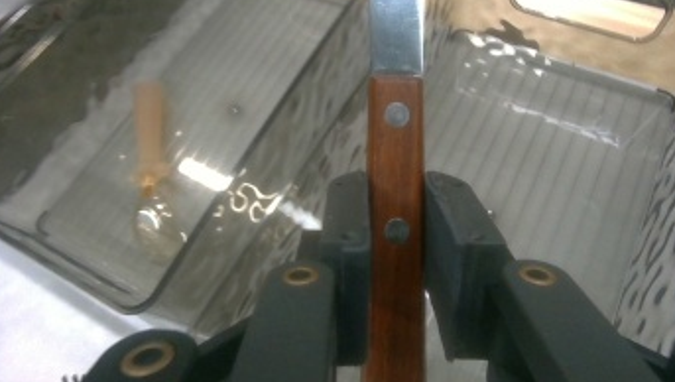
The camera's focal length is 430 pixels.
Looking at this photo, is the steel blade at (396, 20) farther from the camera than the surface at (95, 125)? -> No.
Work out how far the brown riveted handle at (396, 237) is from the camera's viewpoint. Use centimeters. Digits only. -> 8.7
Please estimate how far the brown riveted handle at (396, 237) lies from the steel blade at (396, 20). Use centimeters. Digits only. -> 4.5
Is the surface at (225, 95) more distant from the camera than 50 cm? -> No.
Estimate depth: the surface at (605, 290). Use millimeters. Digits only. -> 212
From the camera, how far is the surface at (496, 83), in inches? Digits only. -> 10.8
